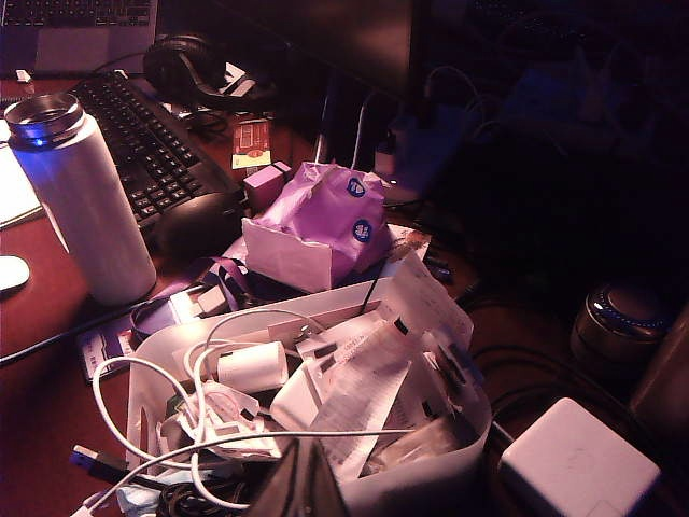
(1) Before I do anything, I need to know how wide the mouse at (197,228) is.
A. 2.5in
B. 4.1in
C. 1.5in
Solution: A
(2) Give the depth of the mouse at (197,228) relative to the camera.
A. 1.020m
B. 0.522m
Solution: B
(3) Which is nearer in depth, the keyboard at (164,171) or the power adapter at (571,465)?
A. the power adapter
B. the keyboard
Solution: A
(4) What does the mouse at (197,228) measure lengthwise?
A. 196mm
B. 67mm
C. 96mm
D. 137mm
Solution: C
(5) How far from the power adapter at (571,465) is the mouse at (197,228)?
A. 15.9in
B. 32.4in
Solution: A
